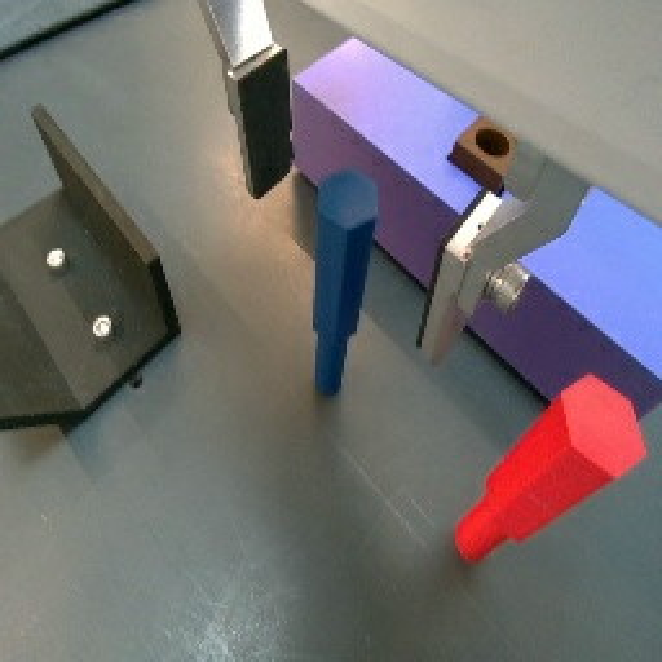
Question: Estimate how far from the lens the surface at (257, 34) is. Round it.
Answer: ~6 in

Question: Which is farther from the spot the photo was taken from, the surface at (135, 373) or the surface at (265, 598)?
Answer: The surface at (135, 373)

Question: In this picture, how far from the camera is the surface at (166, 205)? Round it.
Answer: ~11 in

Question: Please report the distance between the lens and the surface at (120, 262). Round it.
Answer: ~9 in

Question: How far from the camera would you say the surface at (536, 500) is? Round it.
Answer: ~5 in

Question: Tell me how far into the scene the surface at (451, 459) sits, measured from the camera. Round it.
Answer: ~8 in

